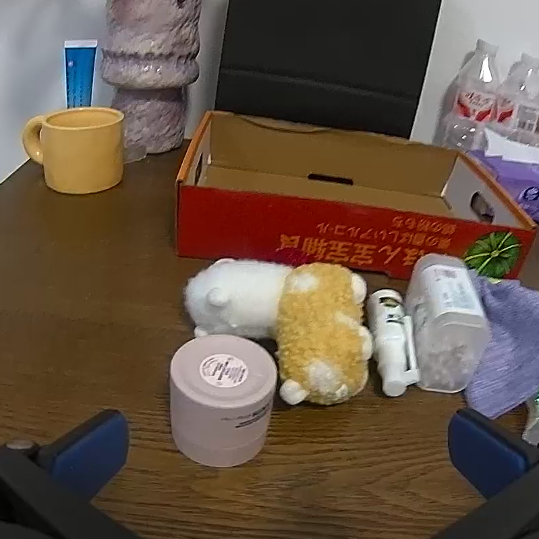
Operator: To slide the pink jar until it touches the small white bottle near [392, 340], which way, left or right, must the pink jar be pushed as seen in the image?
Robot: Right
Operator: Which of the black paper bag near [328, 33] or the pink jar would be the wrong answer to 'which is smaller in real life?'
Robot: The black paper bag
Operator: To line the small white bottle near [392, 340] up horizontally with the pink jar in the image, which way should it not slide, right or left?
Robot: Right
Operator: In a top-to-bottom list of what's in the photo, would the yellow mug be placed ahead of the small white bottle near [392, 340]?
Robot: Yes
